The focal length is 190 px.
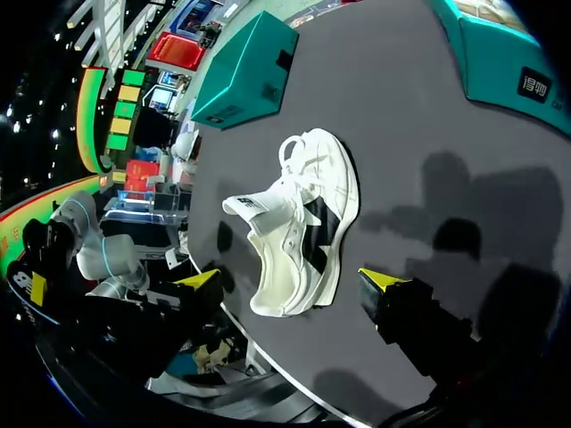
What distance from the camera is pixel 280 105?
42.0cm

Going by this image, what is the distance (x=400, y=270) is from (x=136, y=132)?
269.55 inches

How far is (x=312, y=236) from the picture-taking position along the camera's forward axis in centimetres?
23.3

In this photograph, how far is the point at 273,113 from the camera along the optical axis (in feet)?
1.438

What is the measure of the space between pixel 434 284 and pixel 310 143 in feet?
0.856

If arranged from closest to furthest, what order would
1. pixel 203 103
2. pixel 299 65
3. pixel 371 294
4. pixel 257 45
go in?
pixel 371 294, pixel 257 45, pixel 299 65, pixel 203 103

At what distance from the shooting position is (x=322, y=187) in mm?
247

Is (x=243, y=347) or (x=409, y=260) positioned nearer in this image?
(x=409, y=260)

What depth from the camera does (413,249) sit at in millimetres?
201

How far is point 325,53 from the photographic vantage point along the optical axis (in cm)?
32.5

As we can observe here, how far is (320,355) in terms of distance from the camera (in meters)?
0.278

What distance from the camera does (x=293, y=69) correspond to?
400 mm

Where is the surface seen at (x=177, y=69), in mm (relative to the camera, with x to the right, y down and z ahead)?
(-4031, -4889, 4609)

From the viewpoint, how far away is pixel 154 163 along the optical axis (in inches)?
203.99

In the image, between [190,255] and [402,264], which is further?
[190,255]

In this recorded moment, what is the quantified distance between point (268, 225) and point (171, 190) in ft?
7.626

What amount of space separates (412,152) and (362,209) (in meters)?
0.110

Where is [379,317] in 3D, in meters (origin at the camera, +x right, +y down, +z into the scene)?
(0.043, 0.054, 0.072)

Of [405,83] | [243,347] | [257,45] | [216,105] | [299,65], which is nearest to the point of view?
[405,83]

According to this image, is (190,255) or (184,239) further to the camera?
(184,239)

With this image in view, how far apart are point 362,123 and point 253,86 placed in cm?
25.3

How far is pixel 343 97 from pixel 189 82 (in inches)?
304.01

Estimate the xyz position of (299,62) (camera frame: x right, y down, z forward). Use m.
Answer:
(0.024, -0.365, 0.385)
